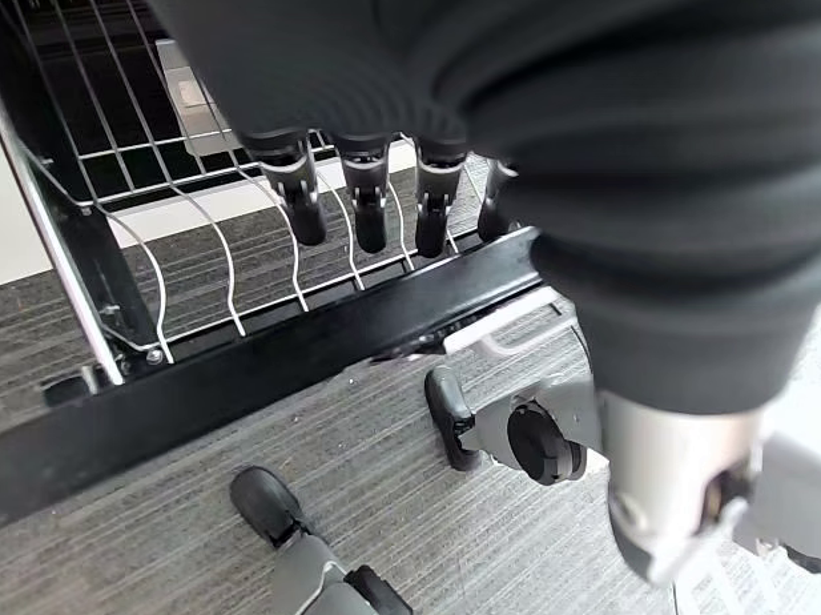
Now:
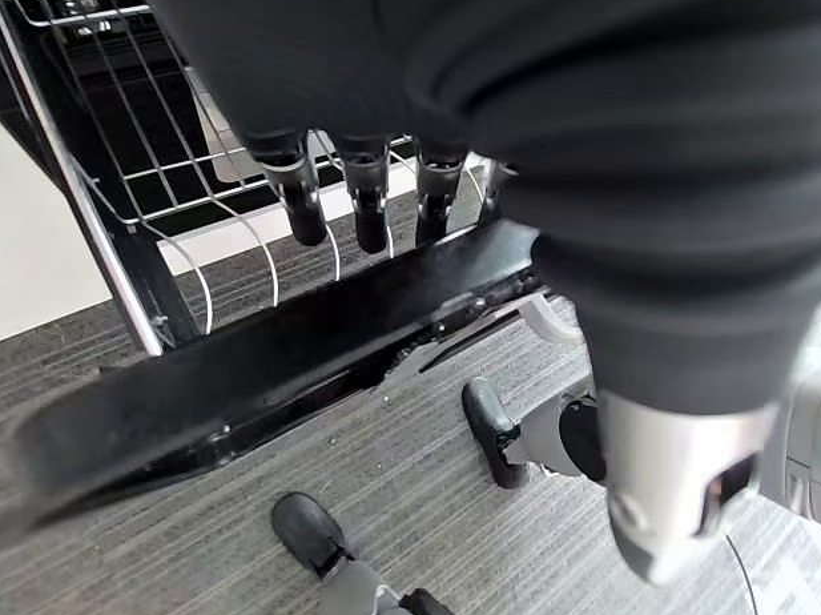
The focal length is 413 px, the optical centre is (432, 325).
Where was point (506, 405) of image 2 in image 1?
[466, 393]
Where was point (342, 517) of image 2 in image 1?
[301, 491]
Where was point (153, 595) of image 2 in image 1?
[110, 559]
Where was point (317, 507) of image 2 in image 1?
[276, 482]
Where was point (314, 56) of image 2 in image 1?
on the gripper
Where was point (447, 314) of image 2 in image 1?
moved
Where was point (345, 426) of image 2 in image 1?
[308, 406]
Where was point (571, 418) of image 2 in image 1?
[517, 420]
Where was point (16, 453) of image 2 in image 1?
out of view
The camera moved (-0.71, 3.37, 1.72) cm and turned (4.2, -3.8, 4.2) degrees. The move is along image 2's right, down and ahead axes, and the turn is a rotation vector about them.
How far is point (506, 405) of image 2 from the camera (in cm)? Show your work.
Same point in image 1: (466, 393)
Lens distortion: small
Corrected for the turn = (466, 393) rotated by (-4.2, 3.8, -4.2) degrees = (501, 421)
Shift in y = 421 - 405 = 16 px
Pixels from centre = 421 - 325 = 96 px
Depth = (focal length * move down - pixels from centre * move ahead) / shift = (413 * 3.37 - 96 * 1.72) / 16 = (1391.81 - 165.12) / 16 = 1226.69 / 16 = 76.7 cm
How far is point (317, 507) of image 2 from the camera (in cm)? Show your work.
Same point in image 1: (276, 482)
Lens distortion: small
Corrected for the turn = (276, 482) rotated by (-4.2, 3.8, -4.2) degrees = (315, 524)
Shift in y = 524 - 507 = 17 px
Pixels from centre = 524 - 325 = 199 px
Depth = (focal length * move down - pixels from centre * move ahead) / shift = (413 * 3.37 - 199 * 1.72) / 17 = (1391.81 - 342.28) / 17 = 1049.53 / 17 = 61.7 cm
